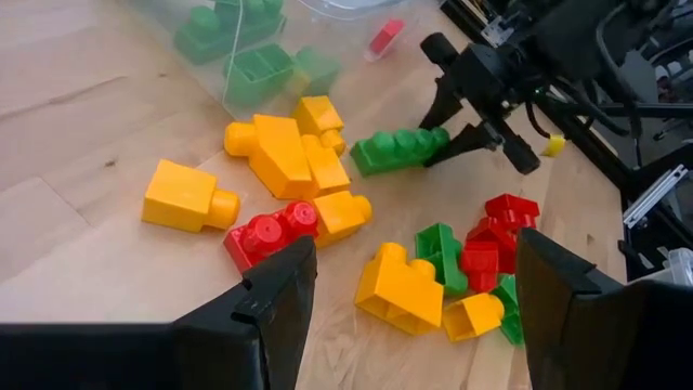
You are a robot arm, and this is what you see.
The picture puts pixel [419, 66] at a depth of 55.2 centimeters.
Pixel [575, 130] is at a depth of 73.8 centimeters.
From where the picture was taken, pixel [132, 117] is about 26.9 centimeters away.
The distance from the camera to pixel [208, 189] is 23.9 centimeters.
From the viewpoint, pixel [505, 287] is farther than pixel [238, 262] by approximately 9.1 centimeters.
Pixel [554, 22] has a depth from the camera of 27.5 centimeters.
